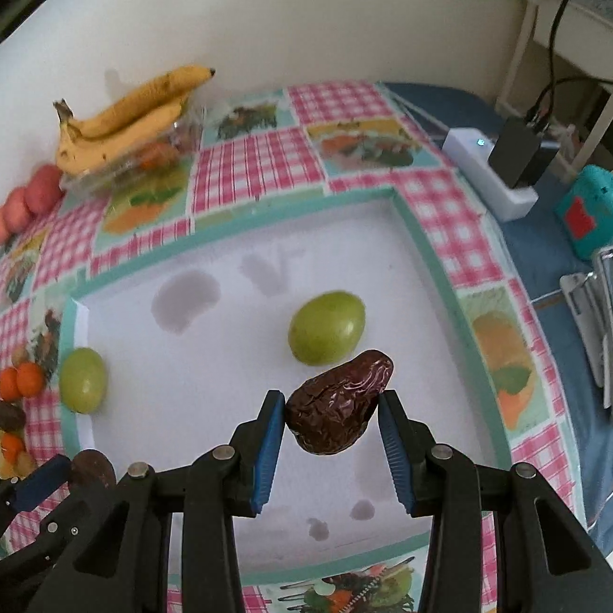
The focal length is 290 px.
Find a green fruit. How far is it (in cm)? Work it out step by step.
Pixel: (326, 328)
Edge pixels: (289, 328), (363, 328)
Apparent size = 363 - 289 = 74 px
Real size ≈ 4.2 cm
Depth = focal length * real size / apparent size = 290 * 4.2 / 74 = 16.5 cm
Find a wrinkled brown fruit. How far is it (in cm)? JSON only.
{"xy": [328, 411], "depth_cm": 10.9}
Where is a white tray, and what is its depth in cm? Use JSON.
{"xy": [182, 388], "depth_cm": 17.8}
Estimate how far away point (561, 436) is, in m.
0.162
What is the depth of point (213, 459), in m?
0.072
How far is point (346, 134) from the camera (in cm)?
27.1
